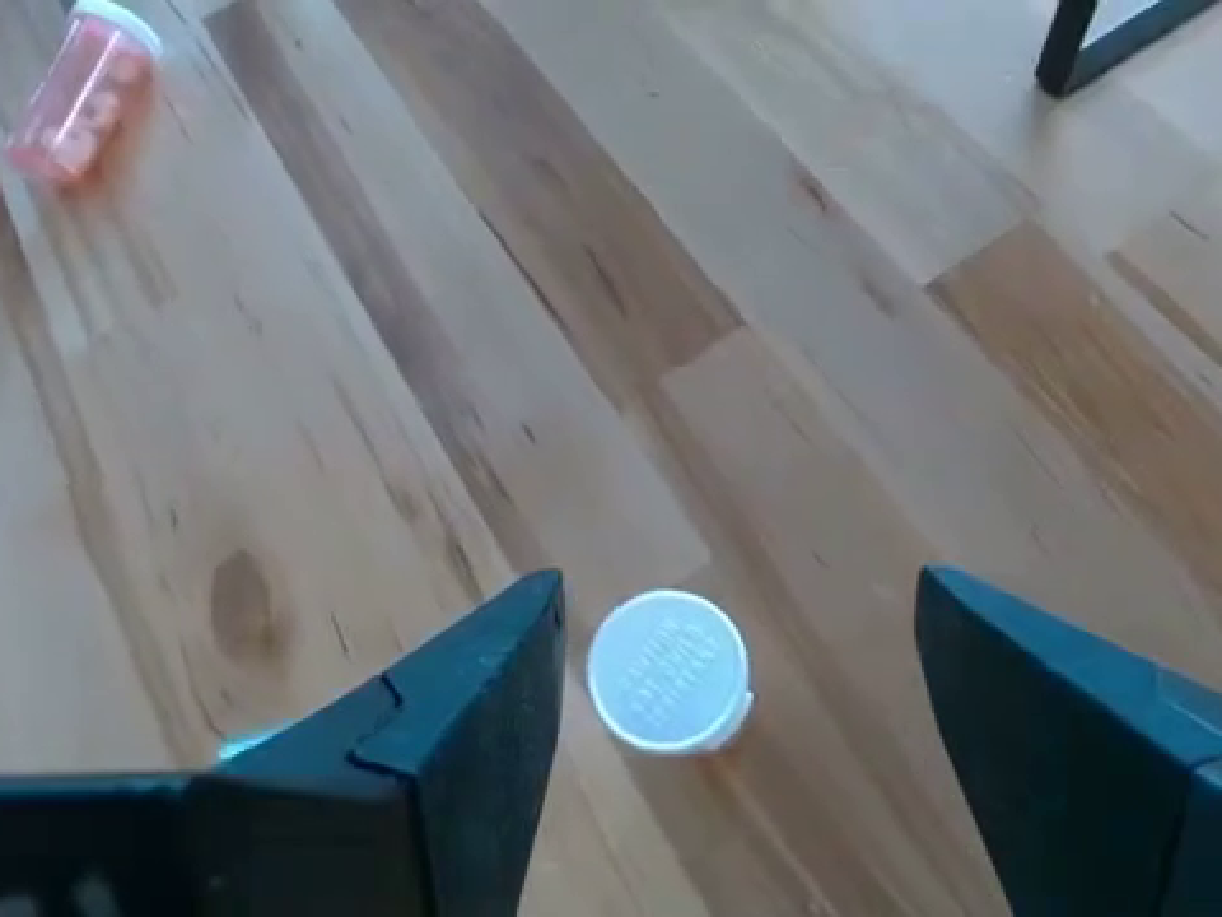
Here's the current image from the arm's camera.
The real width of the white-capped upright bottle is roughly 3 cm.
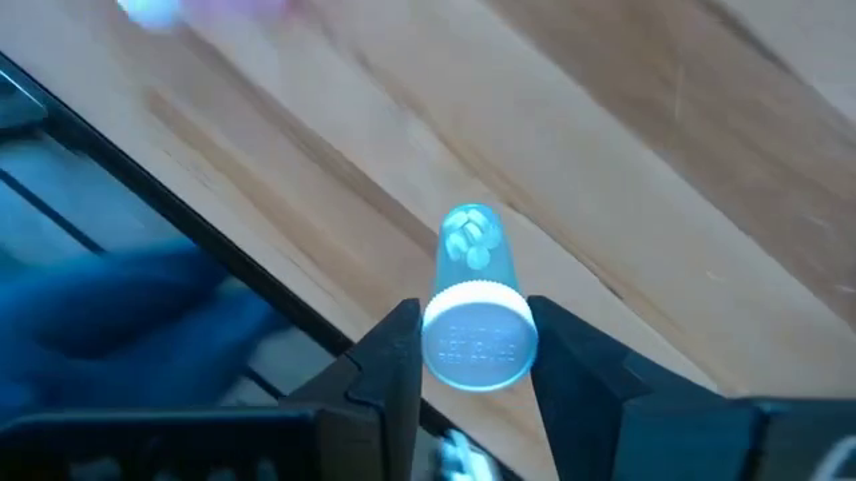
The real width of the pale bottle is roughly 2 cm.
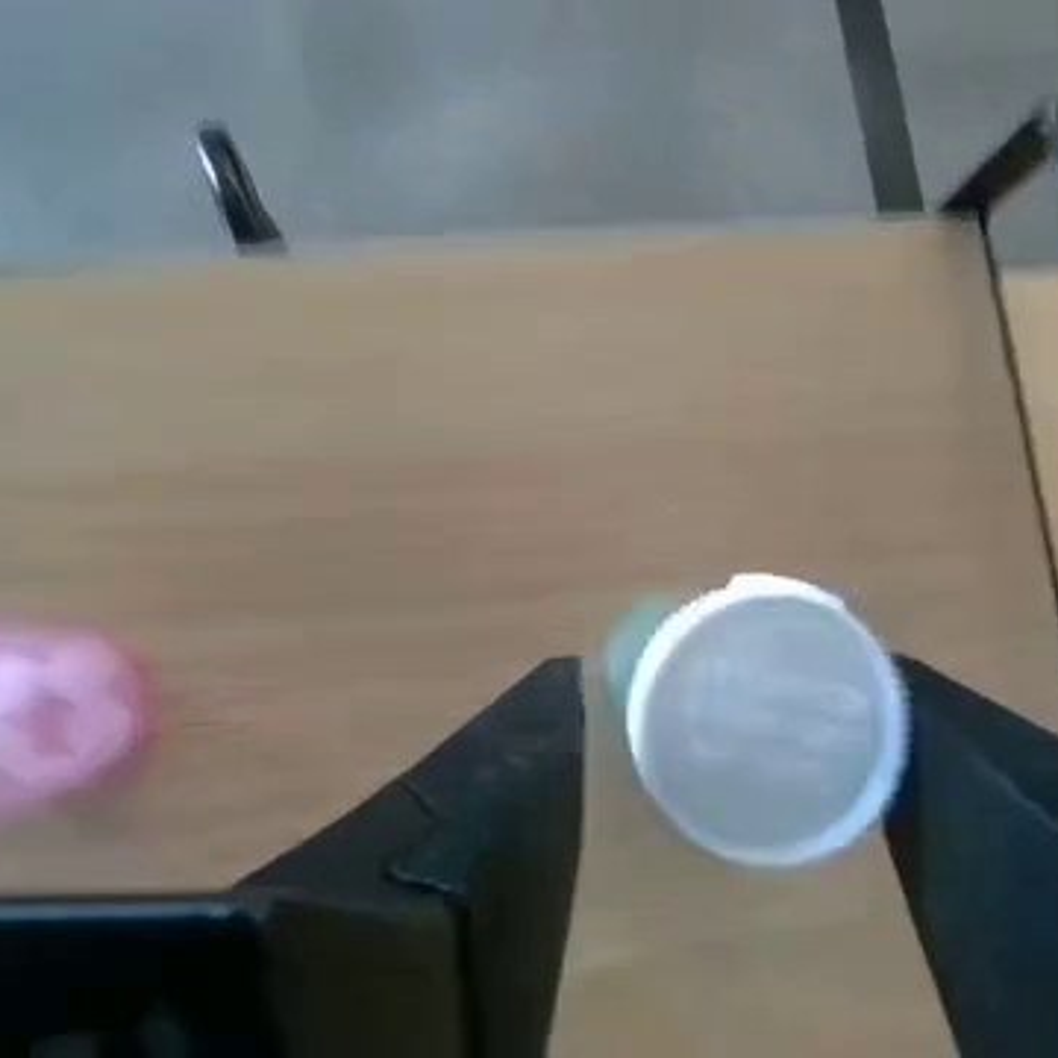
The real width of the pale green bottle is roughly 3 cm.
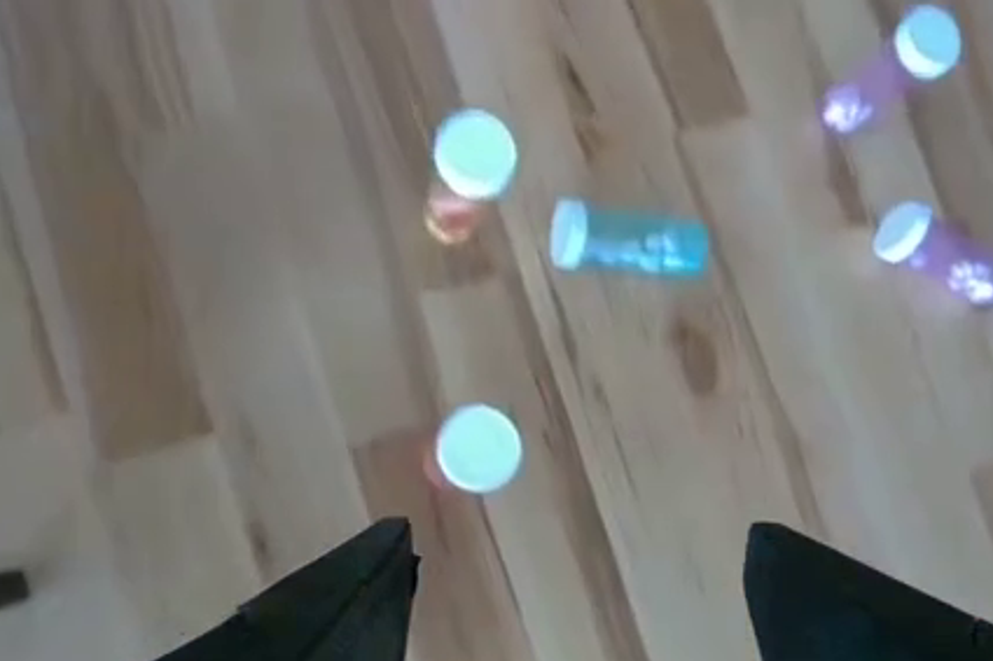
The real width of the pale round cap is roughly 3 cm.
